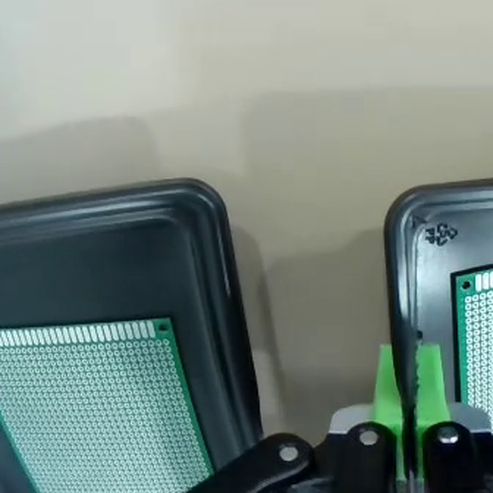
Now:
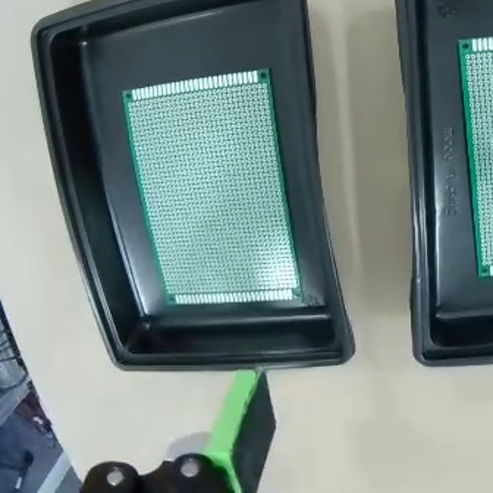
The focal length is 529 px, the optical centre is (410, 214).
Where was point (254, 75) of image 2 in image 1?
[149, 327]
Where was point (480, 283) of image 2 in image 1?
out of view
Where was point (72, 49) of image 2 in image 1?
out of view
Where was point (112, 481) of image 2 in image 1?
on the gripper
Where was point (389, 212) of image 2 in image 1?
hidden
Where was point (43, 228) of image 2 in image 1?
out of view
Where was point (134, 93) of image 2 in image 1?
out of view
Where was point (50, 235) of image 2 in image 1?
out of view
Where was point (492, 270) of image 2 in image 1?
out of view
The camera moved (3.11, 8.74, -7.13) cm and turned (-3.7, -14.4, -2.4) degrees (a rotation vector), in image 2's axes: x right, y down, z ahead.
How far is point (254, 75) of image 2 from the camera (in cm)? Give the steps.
In image 1: (149, 327)
Lens distortion: too large to triangulate
Estimated depth ≈ 23.6 cm
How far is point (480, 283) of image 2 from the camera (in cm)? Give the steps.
In image 1: out of view, so can't triangulate
Estimated depth ≈ 27.5 cm
